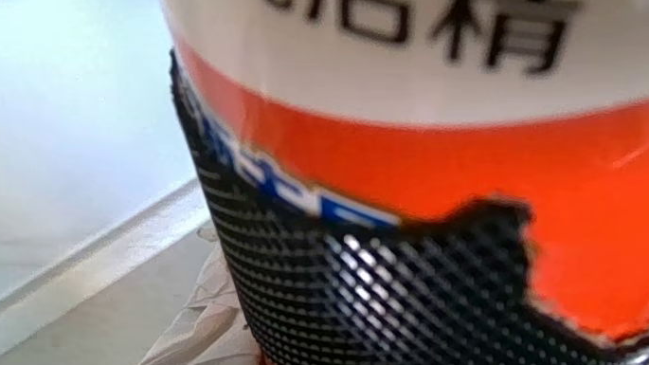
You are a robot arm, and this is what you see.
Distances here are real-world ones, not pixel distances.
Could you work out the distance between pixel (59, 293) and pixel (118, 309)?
5.1 centimetres
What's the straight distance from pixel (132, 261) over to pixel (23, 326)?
9.9 centimetres
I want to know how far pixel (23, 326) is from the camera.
49.9 centimetres
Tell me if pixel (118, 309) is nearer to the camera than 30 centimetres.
nope
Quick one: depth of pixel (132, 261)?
53.7 centimetres
